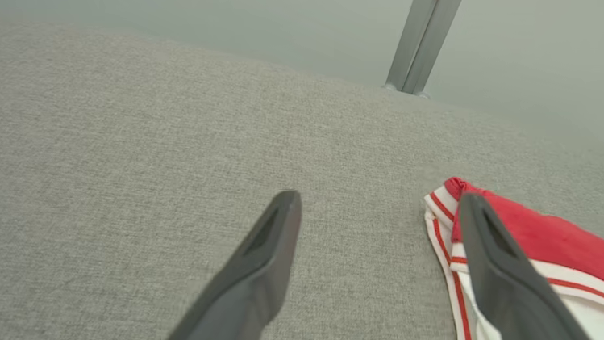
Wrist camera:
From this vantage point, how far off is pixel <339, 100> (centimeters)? around 36.5 cm
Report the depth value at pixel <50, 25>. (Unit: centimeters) around 38.3 cm
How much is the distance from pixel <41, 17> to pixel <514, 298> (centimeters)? around 46.2 cm
